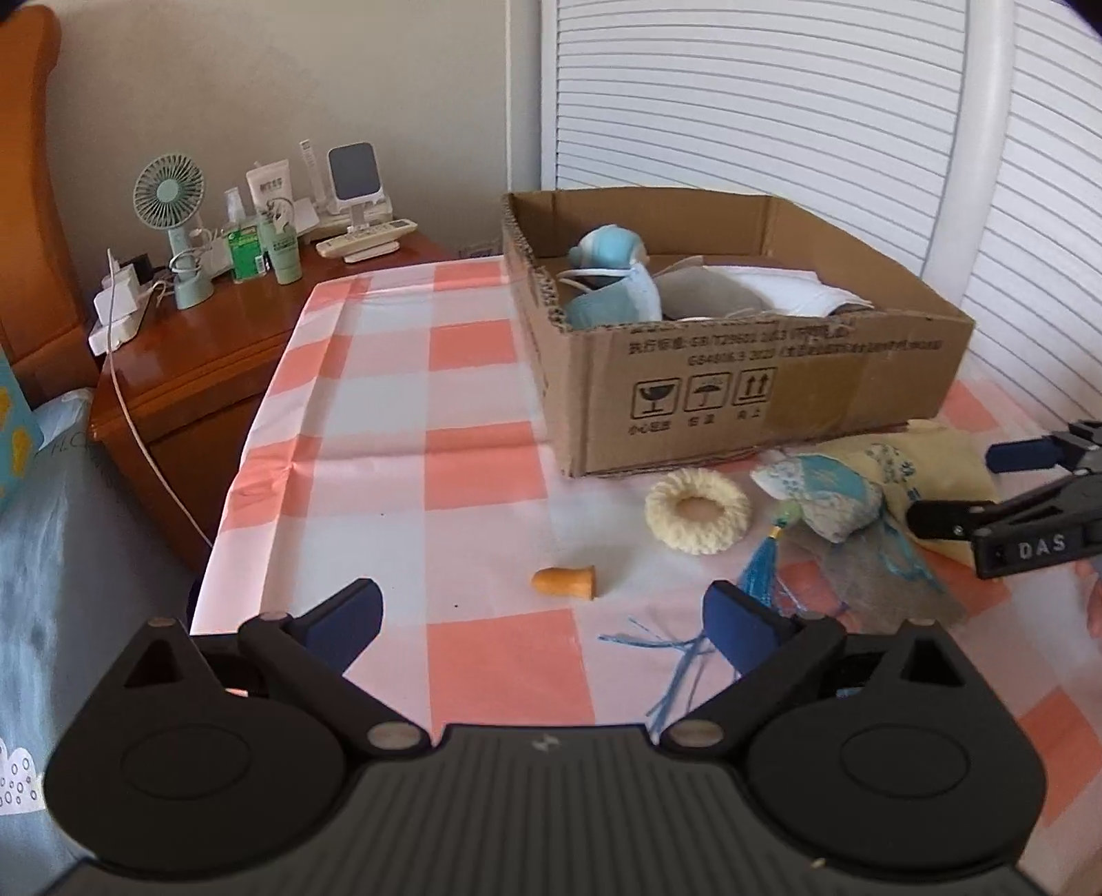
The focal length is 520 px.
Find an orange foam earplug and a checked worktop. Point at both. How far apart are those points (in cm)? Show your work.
Orange foam earplug: at (565, 583), depth ~ 18.8 cm
Checked worktop: at (483, 662), depth ~ 17.1 cm
Difference in the image plane ~ 3.9 cm
Depth difference = 18.8 - 17.1 = 1.7 cm
Distance = sqrt(difference in the image plane**2 + depth difference**2) = sqrt(3.9**2 + 1.7**2) = 4.3 cm
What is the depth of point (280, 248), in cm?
51.7
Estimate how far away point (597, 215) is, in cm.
38.1
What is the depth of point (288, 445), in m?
0.24
